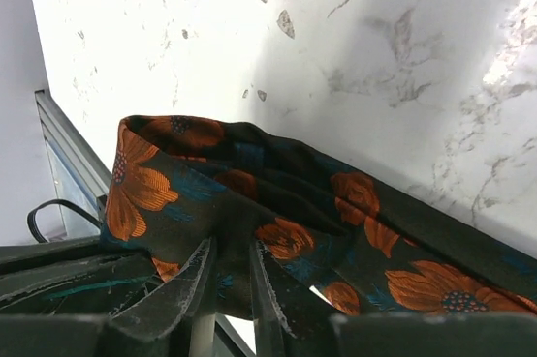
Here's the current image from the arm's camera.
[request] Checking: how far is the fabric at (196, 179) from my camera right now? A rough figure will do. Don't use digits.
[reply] Thirteen centimetres
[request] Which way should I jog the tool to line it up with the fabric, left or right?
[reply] Left
